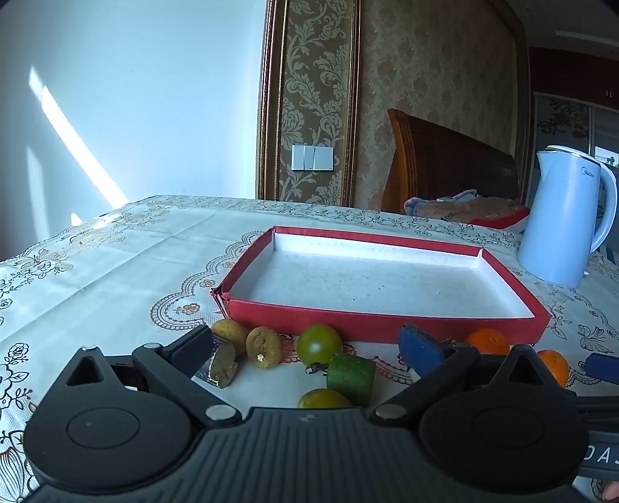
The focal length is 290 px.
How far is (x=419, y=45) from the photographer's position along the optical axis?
114.7 centimetres

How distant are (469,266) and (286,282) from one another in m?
0.272

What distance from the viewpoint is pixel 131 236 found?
0.436m

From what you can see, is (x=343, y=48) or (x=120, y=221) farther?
(x=343, y=48)

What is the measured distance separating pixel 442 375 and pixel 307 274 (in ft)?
0.916

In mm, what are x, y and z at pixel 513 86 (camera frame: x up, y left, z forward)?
(1621, -1970, 1856)

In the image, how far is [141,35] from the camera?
602 millimetres

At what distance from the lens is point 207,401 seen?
2.51 inches

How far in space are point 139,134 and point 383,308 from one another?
0.871 meters

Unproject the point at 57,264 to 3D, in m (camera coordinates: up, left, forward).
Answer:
(-0.010, 0.377, 0.319)

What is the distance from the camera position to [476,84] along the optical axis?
1518 millimetres

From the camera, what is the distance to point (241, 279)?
288 millimetres

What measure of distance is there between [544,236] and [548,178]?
10.0 centimetres

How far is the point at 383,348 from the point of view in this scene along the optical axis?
22.9 centimetres

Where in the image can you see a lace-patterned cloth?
(116, 255)

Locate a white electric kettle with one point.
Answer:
(565,217)

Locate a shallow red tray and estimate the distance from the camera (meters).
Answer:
(387,321), 0.219 meters

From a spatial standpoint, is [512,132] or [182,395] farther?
[512,132]

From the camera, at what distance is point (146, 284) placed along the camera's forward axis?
297mm

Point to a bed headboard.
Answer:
(445, 170)

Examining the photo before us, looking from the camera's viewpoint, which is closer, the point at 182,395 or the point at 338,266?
the point at 182,395
